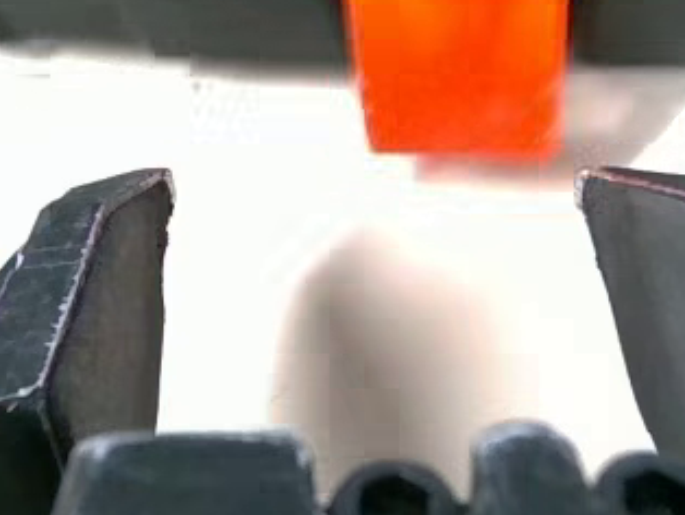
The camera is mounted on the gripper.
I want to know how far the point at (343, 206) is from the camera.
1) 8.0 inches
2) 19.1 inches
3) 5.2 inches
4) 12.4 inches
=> 3
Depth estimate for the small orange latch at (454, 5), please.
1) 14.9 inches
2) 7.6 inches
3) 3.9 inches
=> 3
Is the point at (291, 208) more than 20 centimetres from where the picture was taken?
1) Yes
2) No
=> 2
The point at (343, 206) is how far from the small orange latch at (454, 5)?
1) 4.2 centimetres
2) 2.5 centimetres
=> 1
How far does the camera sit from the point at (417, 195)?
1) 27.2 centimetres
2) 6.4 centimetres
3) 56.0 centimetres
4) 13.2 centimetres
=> 4
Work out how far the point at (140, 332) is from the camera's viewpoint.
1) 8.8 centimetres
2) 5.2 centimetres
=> 1
